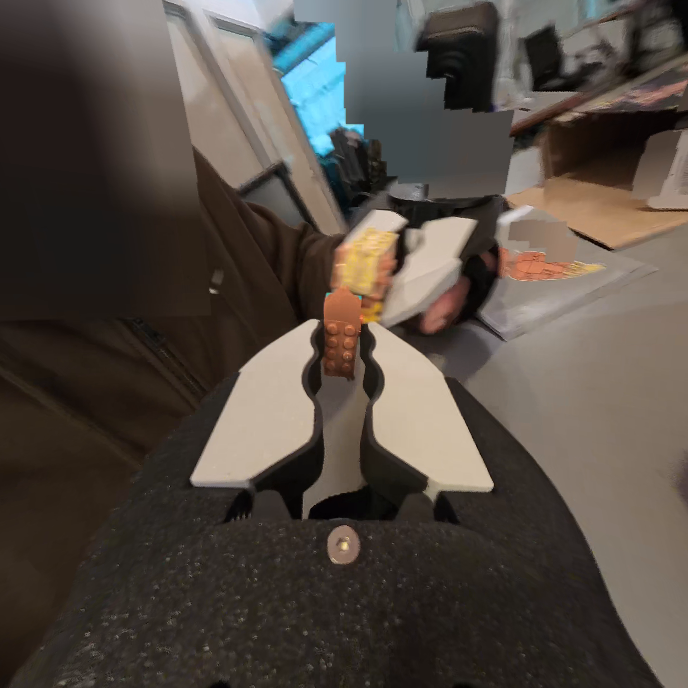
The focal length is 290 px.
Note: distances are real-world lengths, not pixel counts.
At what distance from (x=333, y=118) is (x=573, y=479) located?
206.37 inches

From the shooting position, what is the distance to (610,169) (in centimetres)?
38.4

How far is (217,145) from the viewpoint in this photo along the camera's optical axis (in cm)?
251.3

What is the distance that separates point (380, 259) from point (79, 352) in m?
0.20

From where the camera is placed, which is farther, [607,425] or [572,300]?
[572,300]

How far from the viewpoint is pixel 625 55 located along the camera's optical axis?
312.9 centimetres

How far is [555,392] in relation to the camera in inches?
7.35

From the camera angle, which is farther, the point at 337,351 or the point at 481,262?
the point at 481,262

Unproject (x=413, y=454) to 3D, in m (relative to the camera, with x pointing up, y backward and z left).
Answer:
(-0.027, -0.070, -0.017)

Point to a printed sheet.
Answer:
(551, 268)

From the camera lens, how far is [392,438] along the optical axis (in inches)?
2.91

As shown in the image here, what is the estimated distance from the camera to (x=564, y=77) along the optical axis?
3.11m

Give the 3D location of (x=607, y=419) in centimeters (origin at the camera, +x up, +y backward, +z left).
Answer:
(-4.2, -16.1, -14.7)

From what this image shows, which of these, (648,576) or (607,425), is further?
(607,425)

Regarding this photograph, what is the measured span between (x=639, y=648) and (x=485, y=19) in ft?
0.89

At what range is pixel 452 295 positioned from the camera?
0.17m

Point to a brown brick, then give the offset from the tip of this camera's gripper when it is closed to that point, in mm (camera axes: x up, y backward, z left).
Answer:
(339, 350), offset (-11, 7, 2)

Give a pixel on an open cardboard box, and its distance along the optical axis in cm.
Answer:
(595, 216), 31.5 cm

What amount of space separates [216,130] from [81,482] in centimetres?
321.4

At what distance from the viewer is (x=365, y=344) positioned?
12.4 cm
